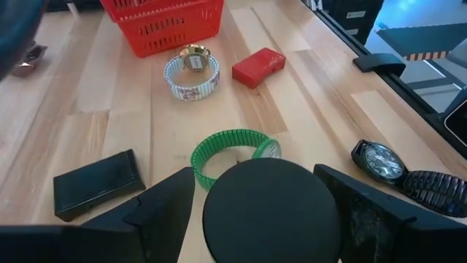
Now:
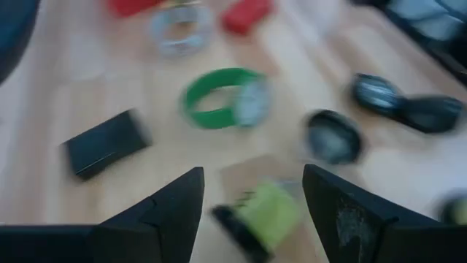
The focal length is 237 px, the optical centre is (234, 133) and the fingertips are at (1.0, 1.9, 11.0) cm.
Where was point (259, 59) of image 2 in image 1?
[265, 112]
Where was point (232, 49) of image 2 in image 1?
[240, 98]
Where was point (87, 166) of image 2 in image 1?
[71, 206]
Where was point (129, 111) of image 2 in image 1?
[132, 150]
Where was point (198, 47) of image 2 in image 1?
[208, 93]
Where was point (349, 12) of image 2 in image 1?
[354, 75]
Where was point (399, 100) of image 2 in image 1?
[403, 173]
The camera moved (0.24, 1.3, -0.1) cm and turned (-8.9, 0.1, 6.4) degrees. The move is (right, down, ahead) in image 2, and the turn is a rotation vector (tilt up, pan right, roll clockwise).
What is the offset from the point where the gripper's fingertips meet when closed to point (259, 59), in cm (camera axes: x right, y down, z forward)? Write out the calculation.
Same point in image 1: (265, 112)
Lens distortion: small
Without the rotation = (265, 112) rotated by (8.9, -0.1, -6.4) degrees = (261, 71)
Parallax in y = 71 - 59 = 12 px
Pixels from centre = 71 - 133 = -62 px
Depth = (focal length * move down - pixels from centre * move ahead) / parallax = (237 * 1.3 - (-62) * (-0.1)) / 12 = (308.1 - 6.2) / 12 = 301.9 / 12 = 25.2 cm
Right of the camera = (x - centre x) * depth / focal length = (259 - 234) * 25.2 / 237 = 2.7 cm
Down from the camera = (y - centre y) * depth / focal length = (59 - 133) * 25.2 / 237 = -7.9 cm
From the fingertips = (right, down, depth) - fingertips = (2.7, -7.9, 25.2) - (1.0, 1.9, 11.0) = (1.7, -9.8, 14.2) cm
Between the fingers? no
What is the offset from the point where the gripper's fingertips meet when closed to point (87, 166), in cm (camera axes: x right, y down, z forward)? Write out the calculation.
Same point in image 1: (71, 206)
Lens distortion: small
Without the rotation = (71, 206) rotated by (8.9, -0.1, -6.4) degrees = (84, 184)
Parallax in y = 184 - 166 = 18 px
Pixels from centre = 184 - 133 = 51 px
Depth = (focal length * move down - pixels from centre * move ahead) / parallax = (237 * 1.3 - 51 * (-0.1)) / 18 = (308.1 - (-5.1)) / 18 = 313.2 / 18 = 17.4 cm
Right of the camera: about -11.0 cm
Down from the camera: about 2.4 cm
From the fingertips = (right, down, depth) - fingertips = (-11.0, 2.4, 17.4) - (1.0, 1.9, 11.0) = (-12.0, 0.5, 6.4) cm
Between the fingers? no
